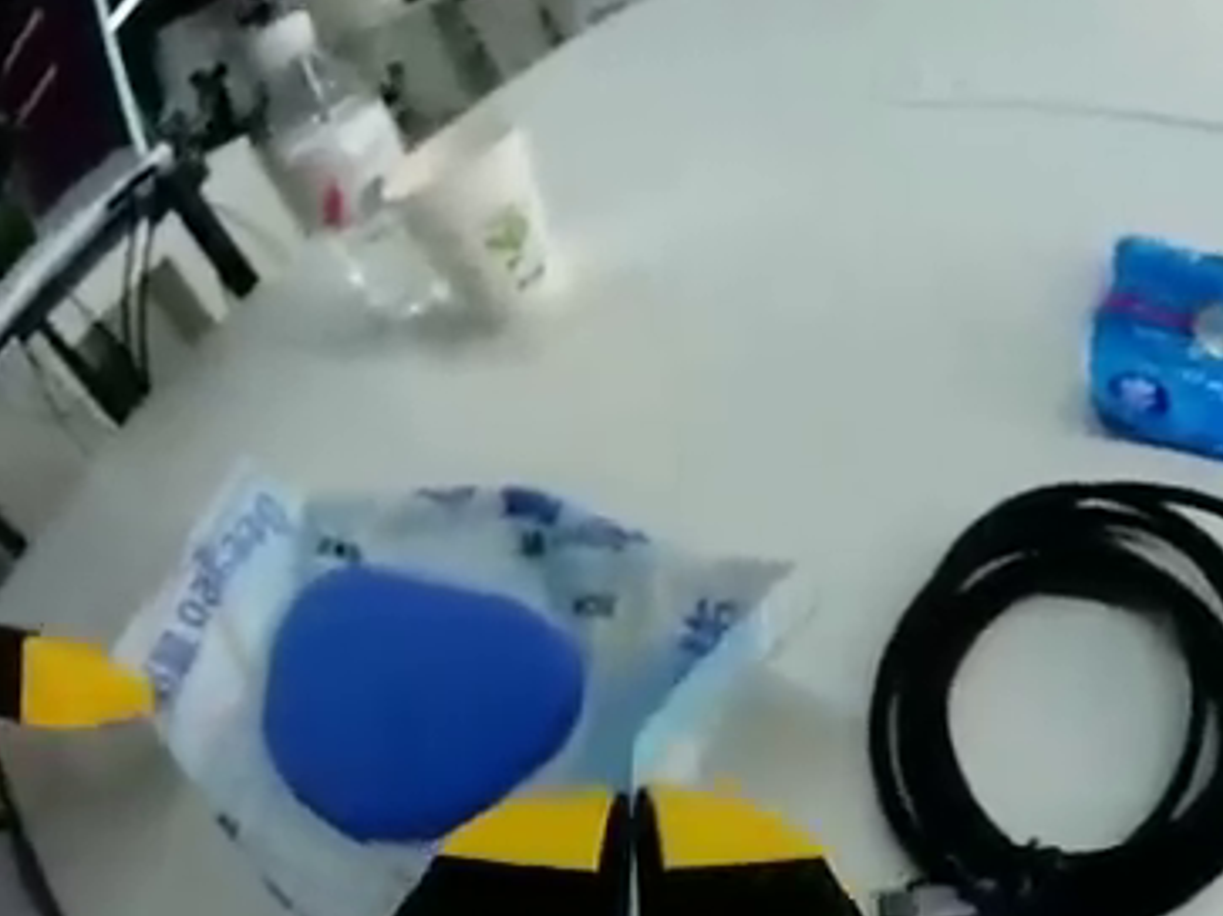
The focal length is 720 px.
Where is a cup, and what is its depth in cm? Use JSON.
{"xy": [463, 193], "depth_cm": 28.0}
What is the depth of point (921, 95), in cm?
37.6
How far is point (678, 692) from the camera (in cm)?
13.4
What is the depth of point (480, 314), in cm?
33.5
